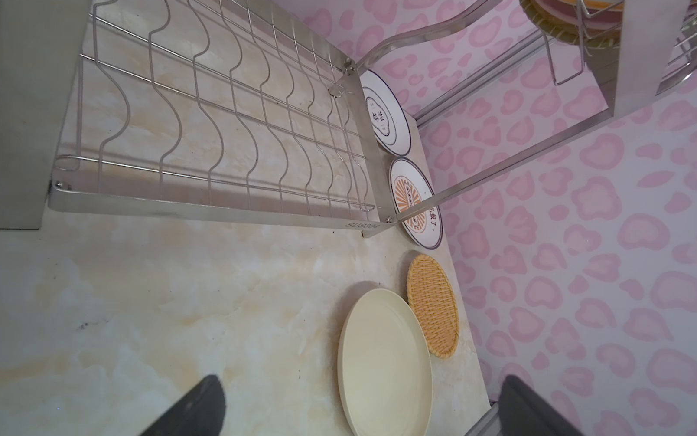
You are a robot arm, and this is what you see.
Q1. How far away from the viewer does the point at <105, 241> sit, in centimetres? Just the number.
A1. 23.4

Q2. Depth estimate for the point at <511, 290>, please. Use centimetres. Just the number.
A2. 67.6

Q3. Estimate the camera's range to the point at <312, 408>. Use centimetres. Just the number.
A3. 30.6

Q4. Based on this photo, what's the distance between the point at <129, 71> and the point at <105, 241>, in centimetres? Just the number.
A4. 15.7

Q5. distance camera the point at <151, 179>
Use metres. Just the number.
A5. 0.273

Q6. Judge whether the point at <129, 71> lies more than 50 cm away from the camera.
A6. No.

